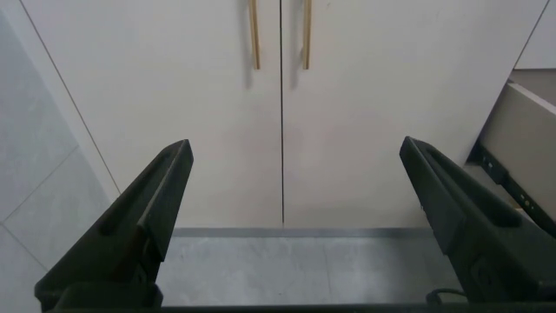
Relative to the camera, the cabinet doors at 282,130 sit at a depth of 22.5 inches.
The cabinet doors at 282,130 and the spot at pixel 308,180 sit about 5.8 inches from each other.
The scene depth at the spot at pixel 277,94 is 20.4 inches.
Looking through the camera, the spot at pixel 357,277 is about 30.0 inches away.
The scene depth at the spot at pixel 308,180 is 25.7 inches.
